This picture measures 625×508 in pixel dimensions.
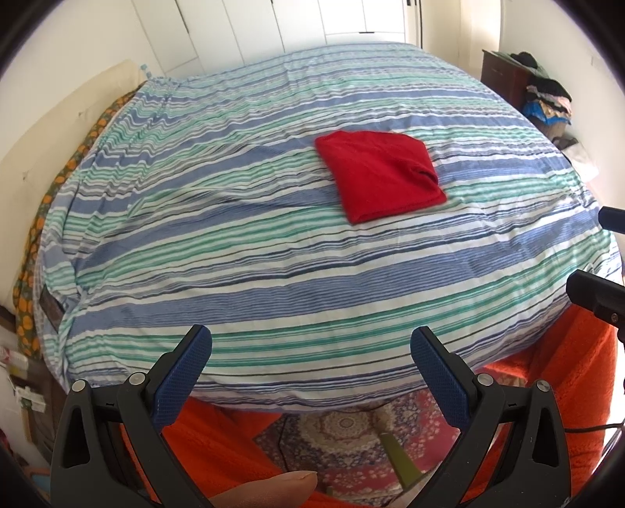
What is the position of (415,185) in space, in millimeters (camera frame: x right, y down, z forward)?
(180, -124, 369)

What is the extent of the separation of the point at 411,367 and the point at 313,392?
0.426ft

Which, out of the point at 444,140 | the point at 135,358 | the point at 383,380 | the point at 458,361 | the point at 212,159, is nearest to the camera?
the point at 458,361

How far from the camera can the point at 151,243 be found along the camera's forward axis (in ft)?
1.480

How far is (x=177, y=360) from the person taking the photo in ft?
0.243

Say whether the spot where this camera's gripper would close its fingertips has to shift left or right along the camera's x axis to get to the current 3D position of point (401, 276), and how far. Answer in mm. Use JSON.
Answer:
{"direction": "right", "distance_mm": 129}

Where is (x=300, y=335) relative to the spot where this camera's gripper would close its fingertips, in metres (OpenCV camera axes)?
(-0.011, 0.066, 0.176)

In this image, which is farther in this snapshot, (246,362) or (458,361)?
(246,362)

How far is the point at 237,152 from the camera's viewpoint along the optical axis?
1.856 ft

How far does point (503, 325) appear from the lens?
243mm

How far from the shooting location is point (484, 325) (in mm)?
253

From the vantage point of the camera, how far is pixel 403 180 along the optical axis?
14.79 inches

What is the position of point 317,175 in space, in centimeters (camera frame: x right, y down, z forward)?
(1.7, -16.4, 45.9)

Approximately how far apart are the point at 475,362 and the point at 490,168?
401 mm

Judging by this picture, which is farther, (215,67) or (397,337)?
(215,67)

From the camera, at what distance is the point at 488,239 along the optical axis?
313mm

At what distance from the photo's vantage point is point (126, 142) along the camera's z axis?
649 mm

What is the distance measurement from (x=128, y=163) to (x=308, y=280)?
0.773 meters

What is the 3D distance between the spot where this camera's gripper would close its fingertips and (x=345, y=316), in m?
0.187

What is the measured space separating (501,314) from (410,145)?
34.8 cm

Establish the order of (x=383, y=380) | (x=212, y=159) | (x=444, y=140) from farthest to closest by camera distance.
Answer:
(x=212, y=159) → (x=444, y=140) → (x=383, y=380)

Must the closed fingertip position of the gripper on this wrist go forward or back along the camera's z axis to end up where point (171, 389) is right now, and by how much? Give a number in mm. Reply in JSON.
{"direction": "back", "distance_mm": 67}

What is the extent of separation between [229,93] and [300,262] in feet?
3.196

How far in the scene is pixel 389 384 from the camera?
26.3 cm

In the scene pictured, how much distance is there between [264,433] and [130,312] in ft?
1.850

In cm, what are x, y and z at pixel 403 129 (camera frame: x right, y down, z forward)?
(22.8, -31.2, 49.2)

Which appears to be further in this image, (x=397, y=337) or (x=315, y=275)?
(x=315, y=275)
